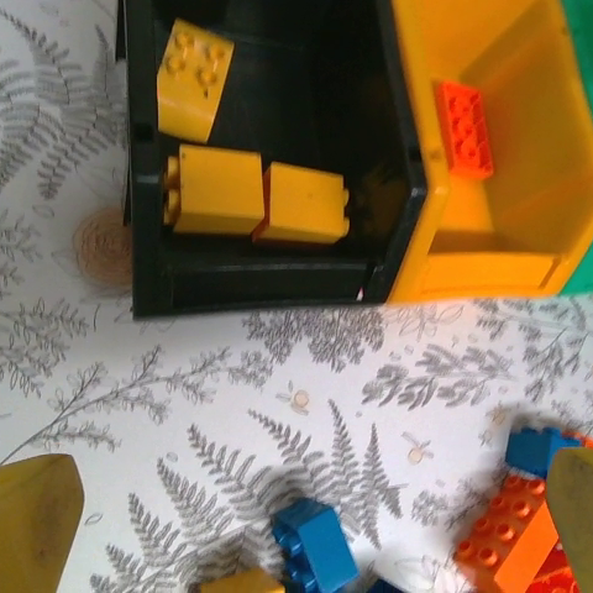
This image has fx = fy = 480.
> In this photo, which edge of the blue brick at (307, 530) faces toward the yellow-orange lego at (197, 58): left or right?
Left
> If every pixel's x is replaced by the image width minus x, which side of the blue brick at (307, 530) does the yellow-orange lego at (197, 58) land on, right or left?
Right
